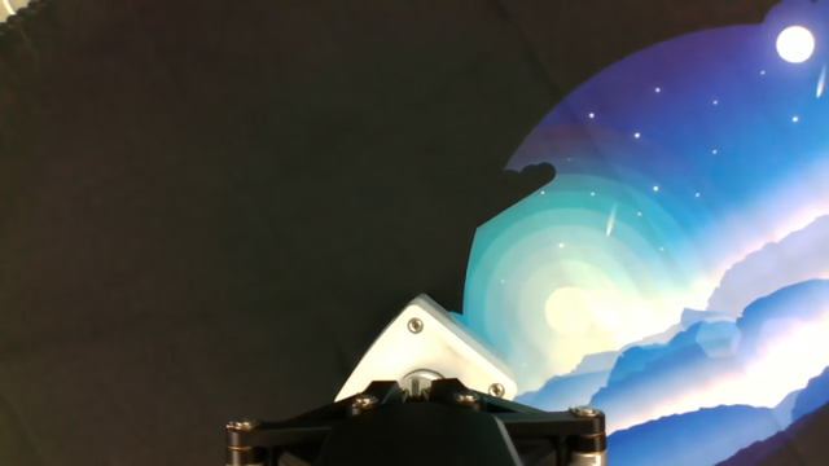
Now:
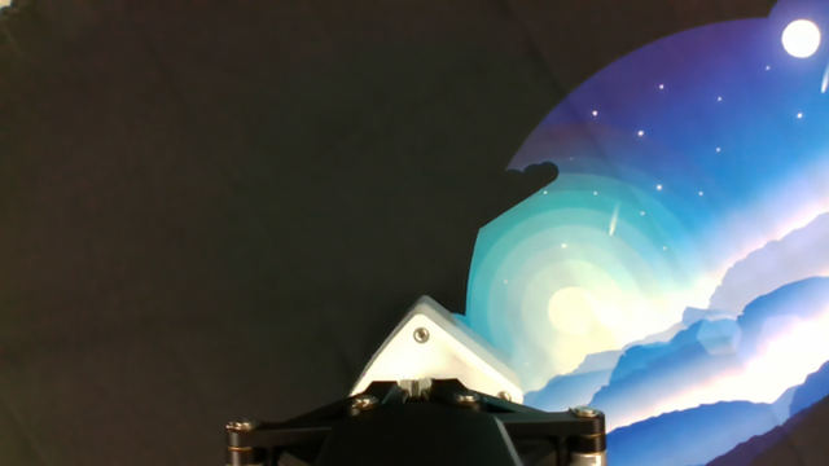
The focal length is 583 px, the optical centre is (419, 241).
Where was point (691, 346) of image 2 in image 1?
[689, 348]
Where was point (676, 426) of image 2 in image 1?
[676, 430]
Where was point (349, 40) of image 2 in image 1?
[351, 44]
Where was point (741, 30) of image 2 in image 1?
[736, 35]
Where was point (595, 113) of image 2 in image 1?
[591, 115]
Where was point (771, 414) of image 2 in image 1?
[773, 419]
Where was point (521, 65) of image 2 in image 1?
[519, 68]
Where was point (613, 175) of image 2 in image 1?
[610, 176]
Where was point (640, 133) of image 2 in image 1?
[636, 135]
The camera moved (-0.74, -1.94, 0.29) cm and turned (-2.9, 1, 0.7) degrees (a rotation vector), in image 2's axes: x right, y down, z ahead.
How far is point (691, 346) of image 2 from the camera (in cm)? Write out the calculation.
In image 1: (689, 348)
Lens distortion: small
Corrected for the turn = (689, 348) rotated by (2.9, -1, -0.7) degrees = (676, 314)
Shift in y = 314 - 346 = -32 px
Pixels from centre = 314 - 241 = 73 px
Depth = (focal length * move down - pixels from centre * move ahead) / shift = (583 * (-1.94) - 73 * 0.29) / (-32) = (-1131.02 - 21.17) / (-32) = -1152.19 / (-32) = 36.0 cm
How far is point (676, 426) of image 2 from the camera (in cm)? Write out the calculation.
In image 1: (676, 430)
Lens distortion: small
Corrected for the turn = (676, 430) rotated by (2.9, -1, -0.7) degrees = (662, 394)
Shift in y = 394 - 426 = -32 px
Pixels from centre = 394 - 241 = 153 px
Depth = (focal length * move down - pixels from centre * move ahead) / shift = (583 * (-1.94) - 153 * 0.29) / (-32) = (-1131.02 - 44.37) / (-32) = -1175.39 / (-32) = 36.7 cm
